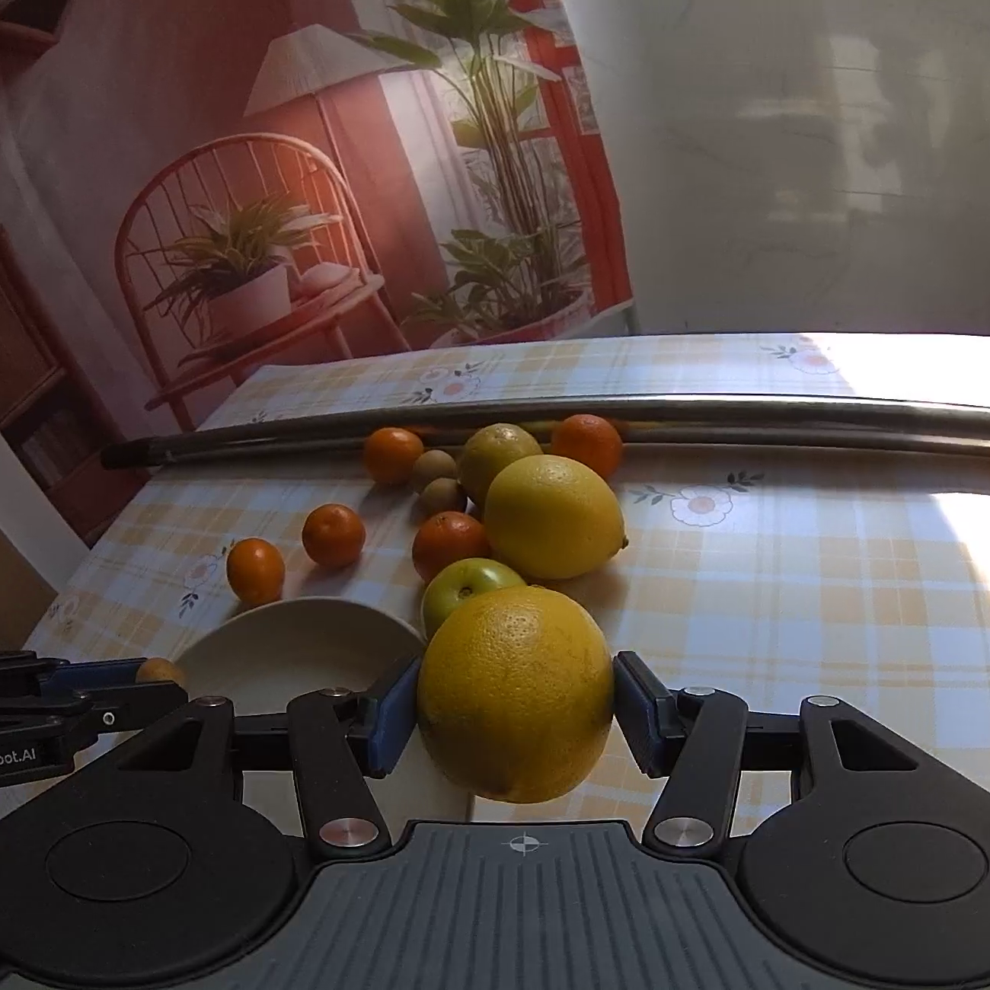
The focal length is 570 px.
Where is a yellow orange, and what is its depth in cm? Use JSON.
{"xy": [516, 697], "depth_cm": 11.3}
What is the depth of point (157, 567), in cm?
36.8
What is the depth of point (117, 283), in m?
0.67
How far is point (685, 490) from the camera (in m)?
0.28
